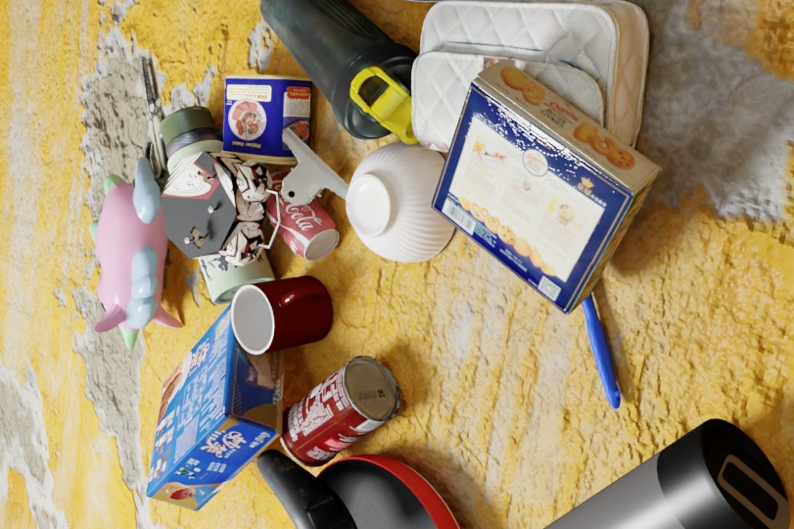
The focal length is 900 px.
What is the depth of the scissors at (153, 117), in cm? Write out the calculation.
Edges: (147, 56), (158, 178)
Physical size across the view ≈ 16.2 cm
Size in pixels = √((158 − 147)² + (178 − 56)²) = 122 px
Depth = focal length × physical size ÷ size in pixels = 900 × 16.2 ÷ 122 = 119.5 cm
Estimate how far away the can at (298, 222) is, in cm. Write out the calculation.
Edges: (271, 177), (331, 252)
Physical size across the view ≈ 10.2 cm
Size in pixels = √((331 − 271)² + (252 − 177)²) = 96 px
Depth = focal length × physical size ÷ size in pixels = 900 × 10.2 ÷ 96 = 95.6 cm
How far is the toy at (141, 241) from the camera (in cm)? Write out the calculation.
Edges: (106, 178), (133, 344)
Physical size across the view ≈ 21.8 cm
Size in pixels = √((133 − 106)² + (344 − 178)²) = 168 px
Depth = focal length × physical size ÷ size in pixels = 900 × 21.8 ÷ 168 = 116.8 cm
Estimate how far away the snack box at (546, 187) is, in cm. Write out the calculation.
Edges: (459, 113), (627, 230)
Physical size across the view ≈ 15.4 cm
Size in pixels = √((627 − 459)² + (230 − 113)²) = 205 px
Depth = focal length × physical size ÷ size in pixels = 900 × 15.4 ÷ 205 = 67.6 cm
